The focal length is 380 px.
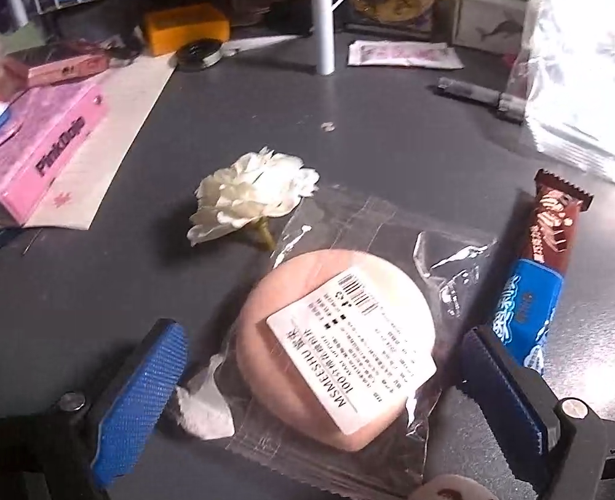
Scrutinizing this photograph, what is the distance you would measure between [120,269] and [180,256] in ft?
0.100

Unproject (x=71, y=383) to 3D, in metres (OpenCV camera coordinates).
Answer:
(-0.097, 0.056, 0.126)

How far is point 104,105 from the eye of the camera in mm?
226

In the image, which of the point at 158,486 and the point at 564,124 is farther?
the point at 564,124

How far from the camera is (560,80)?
0.170 meters

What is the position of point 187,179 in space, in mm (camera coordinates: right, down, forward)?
(-63, -36, 190)

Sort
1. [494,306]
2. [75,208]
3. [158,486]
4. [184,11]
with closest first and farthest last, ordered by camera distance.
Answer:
[158,486], [494,306], [75,208], [184,11]

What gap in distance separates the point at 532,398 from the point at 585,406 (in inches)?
0.57

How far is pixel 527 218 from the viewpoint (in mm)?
157

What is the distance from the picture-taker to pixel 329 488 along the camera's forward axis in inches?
4.04

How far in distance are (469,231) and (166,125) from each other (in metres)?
0.190

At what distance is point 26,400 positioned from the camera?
121mm

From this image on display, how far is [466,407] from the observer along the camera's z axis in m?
0.113

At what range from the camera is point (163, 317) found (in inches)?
5.65

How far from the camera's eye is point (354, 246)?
15.6cm

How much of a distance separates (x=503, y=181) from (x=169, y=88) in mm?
237

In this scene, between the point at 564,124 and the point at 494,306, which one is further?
the point at 564,124

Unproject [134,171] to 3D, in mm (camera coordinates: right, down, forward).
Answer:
(-99, -44, 198)

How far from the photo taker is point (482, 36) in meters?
0.253

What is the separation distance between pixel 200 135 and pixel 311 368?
162mm

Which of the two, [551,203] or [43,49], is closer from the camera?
[551,203]

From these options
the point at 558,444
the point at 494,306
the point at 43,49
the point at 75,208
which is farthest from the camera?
the point at 43,49

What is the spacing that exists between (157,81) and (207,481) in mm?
270
